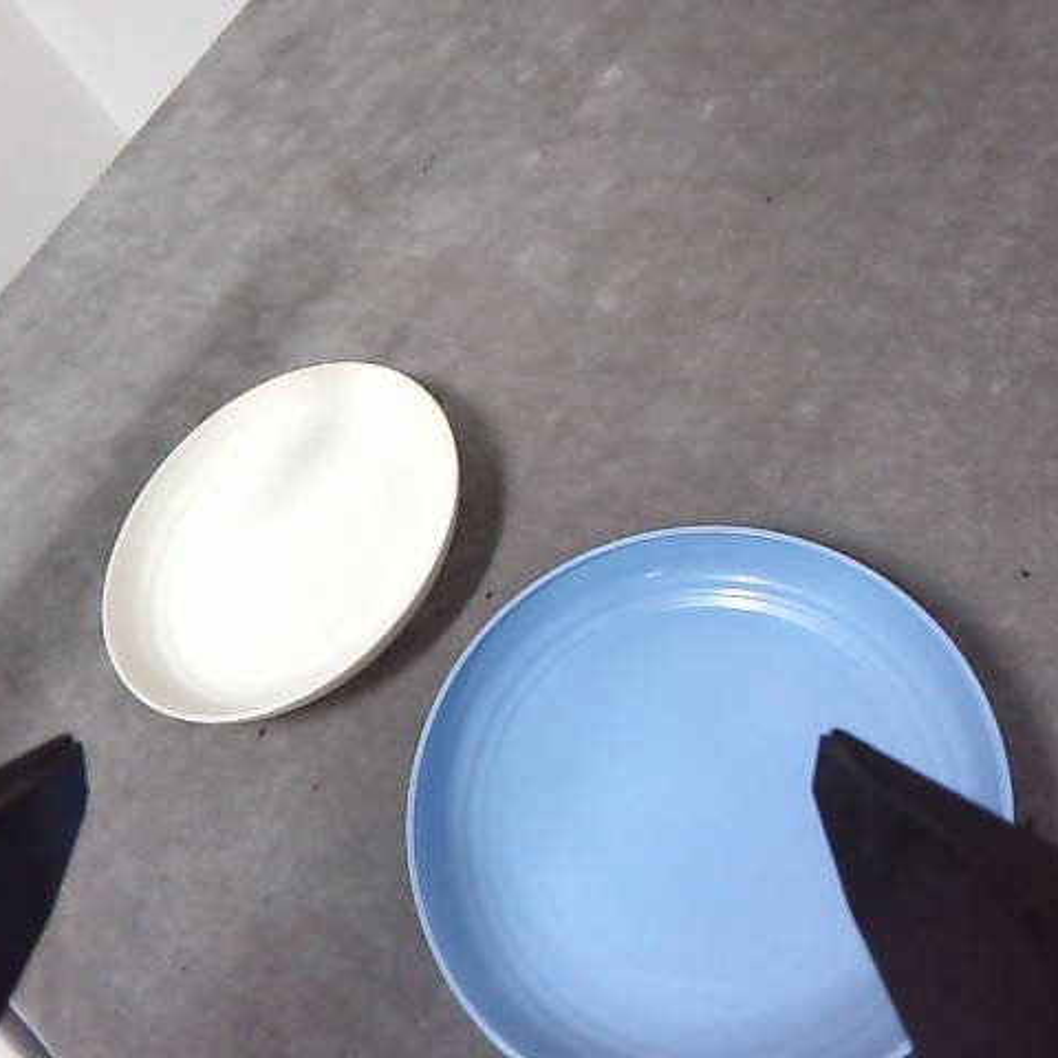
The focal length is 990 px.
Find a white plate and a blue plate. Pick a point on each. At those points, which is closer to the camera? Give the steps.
White plate: pixel (283, 541), depth ~ 50.0 cm
Blue plate: pixel (624, 882), depth ~ 34.2 cm
Comparison: 34.2 < 50.0
Closer: blue plate
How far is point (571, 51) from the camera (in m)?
0.622
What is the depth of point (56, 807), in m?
0.115
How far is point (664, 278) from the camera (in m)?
0.488
